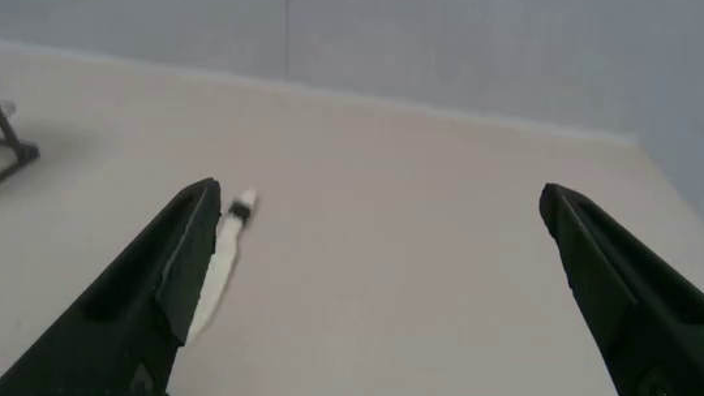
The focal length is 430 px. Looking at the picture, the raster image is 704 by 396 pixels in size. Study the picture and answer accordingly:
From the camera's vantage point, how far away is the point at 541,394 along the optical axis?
34.3 centimetres

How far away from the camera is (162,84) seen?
720mm

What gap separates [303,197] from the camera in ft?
1.703

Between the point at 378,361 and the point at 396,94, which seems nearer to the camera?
the point at 378,361

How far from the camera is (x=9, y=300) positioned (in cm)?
35.6

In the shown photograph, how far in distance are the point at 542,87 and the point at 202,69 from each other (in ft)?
1.879

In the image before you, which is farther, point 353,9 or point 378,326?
point 353,9

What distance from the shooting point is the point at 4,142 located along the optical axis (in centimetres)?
52.6

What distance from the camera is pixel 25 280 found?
37.4 cm

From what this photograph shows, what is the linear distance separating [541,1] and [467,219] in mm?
342

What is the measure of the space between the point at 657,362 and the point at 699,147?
2.685ft

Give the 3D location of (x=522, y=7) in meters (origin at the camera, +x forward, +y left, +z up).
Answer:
(0.613, -0.244, 0.274)

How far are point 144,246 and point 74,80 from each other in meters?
0.754

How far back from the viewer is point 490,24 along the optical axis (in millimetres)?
632

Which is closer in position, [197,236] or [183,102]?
[197,236]

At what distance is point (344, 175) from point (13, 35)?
0.684 meters

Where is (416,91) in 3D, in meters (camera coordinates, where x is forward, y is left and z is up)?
(0.715, -0.107, 0.177)

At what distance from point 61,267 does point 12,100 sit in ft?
1.256

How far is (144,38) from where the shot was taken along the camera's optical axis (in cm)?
73.3

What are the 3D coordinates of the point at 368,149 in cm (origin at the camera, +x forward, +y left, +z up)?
(62.6, -2.3, 7.1)

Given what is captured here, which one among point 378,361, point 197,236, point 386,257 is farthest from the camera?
point 386,257

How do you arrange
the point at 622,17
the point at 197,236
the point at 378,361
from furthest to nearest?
the point at 622,17
the point at 378,361
the point at 197,236

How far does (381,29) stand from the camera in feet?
2.169
